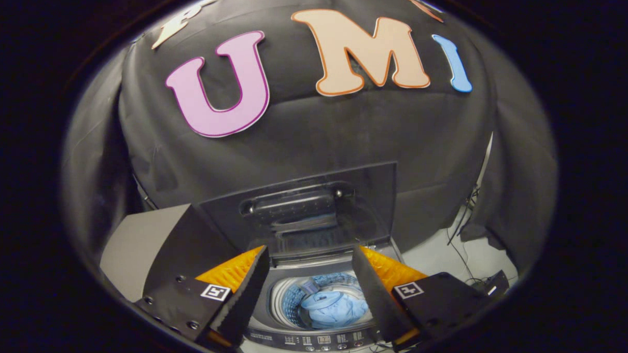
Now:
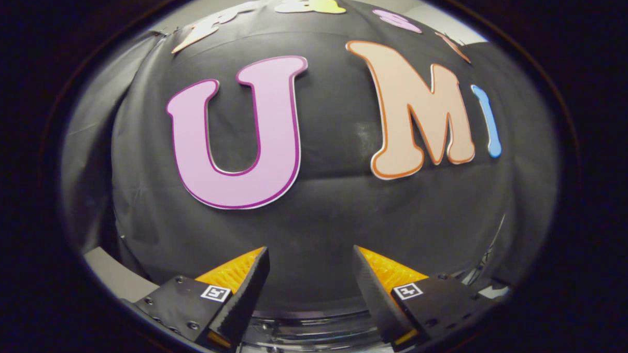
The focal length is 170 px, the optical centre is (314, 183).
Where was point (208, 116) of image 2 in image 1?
[201, 80]
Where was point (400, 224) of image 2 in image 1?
[354, 132]
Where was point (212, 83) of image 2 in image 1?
[199, 59]
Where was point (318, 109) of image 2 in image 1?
[276, 59]
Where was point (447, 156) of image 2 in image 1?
[393, 81]
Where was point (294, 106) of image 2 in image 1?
[259, 60]
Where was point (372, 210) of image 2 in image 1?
[328, 121]
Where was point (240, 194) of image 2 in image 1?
[234, 123]
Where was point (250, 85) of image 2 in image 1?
[226, 55]
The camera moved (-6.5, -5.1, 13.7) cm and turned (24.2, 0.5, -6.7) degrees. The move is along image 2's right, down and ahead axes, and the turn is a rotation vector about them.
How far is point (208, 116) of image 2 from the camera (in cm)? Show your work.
Match in image 1: (201, 80)
Lens distortion: too large to triangulate
Depth ≈ 25.2 cm
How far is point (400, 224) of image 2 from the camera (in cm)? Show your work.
Match in image 1: (354, 132)
Lens distortion: too large to triangulate
Depth ≈ 30.0 cm
